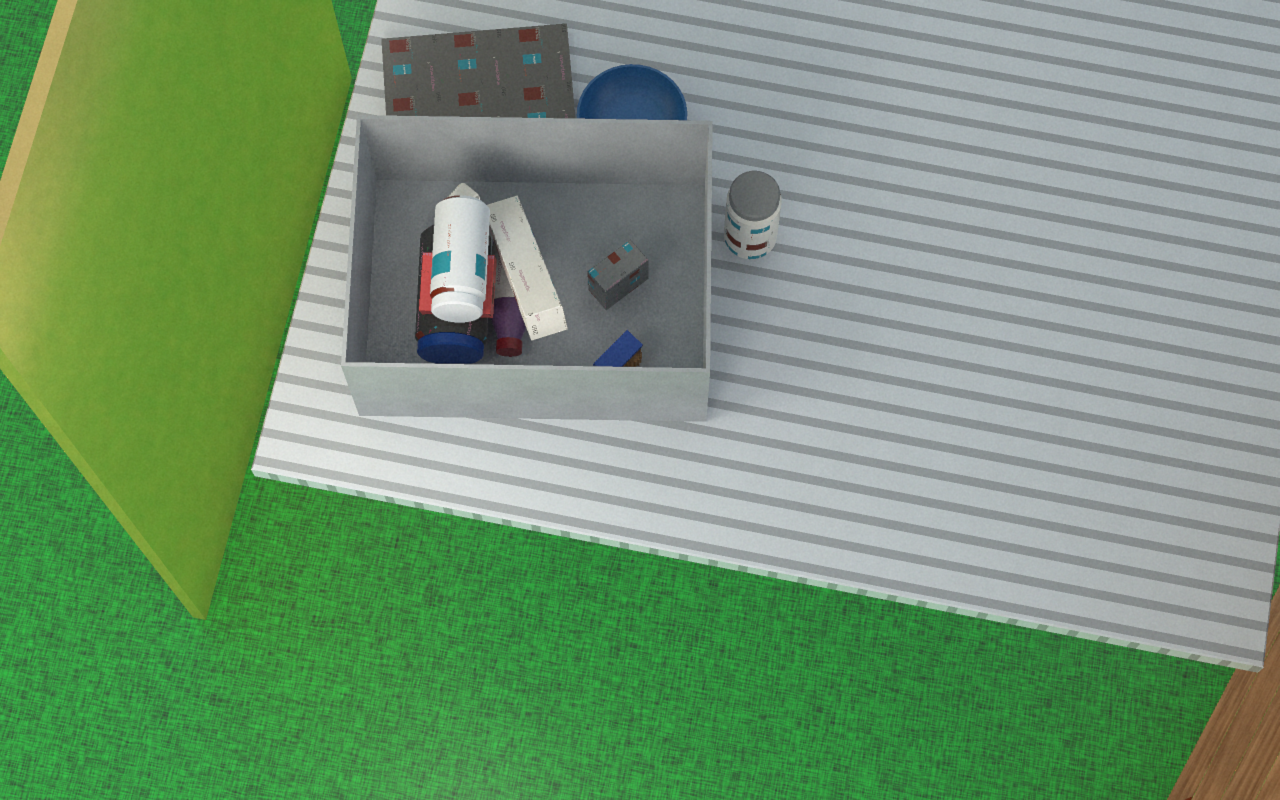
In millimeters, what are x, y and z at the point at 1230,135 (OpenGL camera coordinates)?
(709, 318, -2813)

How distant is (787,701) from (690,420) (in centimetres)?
89.9

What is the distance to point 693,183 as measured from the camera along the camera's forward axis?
9.140 ft

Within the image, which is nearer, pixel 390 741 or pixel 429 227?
pixel 429 227

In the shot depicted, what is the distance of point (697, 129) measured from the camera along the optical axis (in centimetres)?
264.6

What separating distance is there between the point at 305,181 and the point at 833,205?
1122mm

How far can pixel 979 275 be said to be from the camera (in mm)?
2756

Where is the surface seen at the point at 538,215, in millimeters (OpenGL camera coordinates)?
(-120, 219, -2778)

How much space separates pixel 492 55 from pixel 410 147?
202 mm

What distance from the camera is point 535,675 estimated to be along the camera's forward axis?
11.435 feet

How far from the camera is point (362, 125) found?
2652 millimetres

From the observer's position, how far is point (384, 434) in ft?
8.837

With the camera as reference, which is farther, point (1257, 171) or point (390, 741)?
point (390, 741)

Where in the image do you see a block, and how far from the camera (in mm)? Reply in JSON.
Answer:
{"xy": [619, 351], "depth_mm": 2685}

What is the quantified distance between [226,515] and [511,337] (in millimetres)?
987

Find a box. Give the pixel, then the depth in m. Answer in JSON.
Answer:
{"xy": [618, 274], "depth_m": 2.689}

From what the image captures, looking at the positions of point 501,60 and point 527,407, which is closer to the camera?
point 527,407

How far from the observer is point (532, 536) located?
11.662ft

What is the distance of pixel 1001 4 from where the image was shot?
2.871 metres
